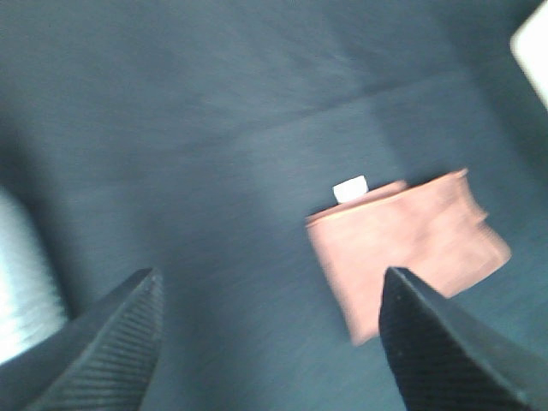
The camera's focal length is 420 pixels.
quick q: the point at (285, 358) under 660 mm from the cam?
Yes.
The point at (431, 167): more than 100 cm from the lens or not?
No.
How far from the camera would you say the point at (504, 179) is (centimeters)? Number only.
53.5
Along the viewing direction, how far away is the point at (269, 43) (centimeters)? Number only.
55.1
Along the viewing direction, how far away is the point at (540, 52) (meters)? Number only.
0.567
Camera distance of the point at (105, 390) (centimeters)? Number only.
8.2
